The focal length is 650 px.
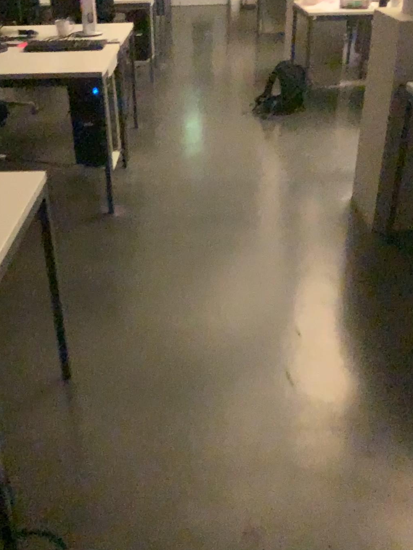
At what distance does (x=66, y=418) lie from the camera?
2.00m

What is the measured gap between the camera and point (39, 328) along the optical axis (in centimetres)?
247

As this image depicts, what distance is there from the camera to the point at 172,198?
144 inches

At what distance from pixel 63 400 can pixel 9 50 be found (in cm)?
225

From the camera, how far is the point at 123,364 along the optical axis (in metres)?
2.26

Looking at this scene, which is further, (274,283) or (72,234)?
(72,234)

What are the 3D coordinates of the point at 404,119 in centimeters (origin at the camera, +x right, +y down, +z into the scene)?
(91, -71, 304)

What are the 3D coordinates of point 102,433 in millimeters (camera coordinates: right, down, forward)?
(-317, 486, 1946)

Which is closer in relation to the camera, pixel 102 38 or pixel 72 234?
pixel 72 234

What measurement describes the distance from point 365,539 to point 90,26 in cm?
343

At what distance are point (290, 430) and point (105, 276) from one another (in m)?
1.20

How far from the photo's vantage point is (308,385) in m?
2.17

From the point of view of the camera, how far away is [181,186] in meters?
3.83

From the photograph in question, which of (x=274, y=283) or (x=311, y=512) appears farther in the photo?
(x=274, y=283)

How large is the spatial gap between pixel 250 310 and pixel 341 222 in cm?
102

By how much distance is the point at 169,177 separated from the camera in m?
3.96

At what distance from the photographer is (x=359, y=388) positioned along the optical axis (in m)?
2.15

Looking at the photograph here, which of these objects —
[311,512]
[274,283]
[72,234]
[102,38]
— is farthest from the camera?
[102,38]

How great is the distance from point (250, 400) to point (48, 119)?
3552 mm

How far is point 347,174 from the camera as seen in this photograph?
4.03 metres

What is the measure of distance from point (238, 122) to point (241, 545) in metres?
3.82

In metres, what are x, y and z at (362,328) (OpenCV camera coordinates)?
(0.59, 0.20, 2.48)

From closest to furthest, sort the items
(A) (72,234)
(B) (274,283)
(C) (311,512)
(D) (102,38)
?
(C) (311,512) → (B) (274,283) → (A) (72,234) → (D) (102,38)
